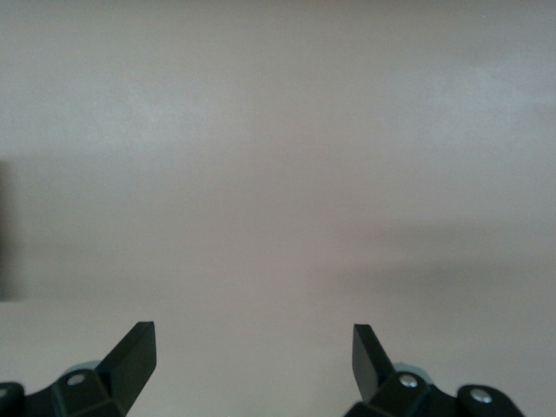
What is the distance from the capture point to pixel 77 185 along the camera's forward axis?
1.856 feet

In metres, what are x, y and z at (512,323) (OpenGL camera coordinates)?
(0.409, -0.200, -0.585)

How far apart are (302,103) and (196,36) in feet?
0.647

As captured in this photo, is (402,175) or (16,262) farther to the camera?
(16,262)

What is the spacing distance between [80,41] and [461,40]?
0.601 metres

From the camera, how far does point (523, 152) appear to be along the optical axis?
540 millimetres

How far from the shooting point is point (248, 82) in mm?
534

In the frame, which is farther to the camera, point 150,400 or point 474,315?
point 150,400

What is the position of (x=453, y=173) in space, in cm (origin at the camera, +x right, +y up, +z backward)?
(28.3, 6.0, -54.8)

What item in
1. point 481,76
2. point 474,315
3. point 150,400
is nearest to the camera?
point 481,76

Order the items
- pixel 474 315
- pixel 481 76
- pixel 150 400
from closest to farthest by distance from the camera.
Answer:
pixel 481 76 → pixel 474 315 → pixel 150 400

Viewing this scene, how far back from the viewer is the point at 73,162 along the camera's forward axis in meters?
0.560

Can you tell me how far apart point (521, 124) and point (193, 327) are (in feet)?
2.126

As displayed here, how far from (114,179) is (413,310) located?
56.2cm

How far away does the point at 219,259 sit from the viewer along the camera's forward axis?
1.898ft

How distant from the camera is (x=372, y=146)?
0.545 m

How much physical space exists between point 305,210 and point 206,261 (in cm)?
19.2

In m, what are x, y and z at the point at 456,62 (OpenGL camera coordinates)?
(0.276, 0.232, -0.522)

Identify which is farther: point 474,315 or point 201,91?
point 474,315

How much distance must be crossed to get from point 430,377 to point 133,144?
660mm

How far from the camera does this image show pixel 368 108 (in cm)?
53.6

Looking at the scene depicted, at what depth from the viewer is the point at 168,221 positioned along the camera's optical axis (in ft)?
1.873

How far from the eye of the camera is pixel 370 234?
0.566 m
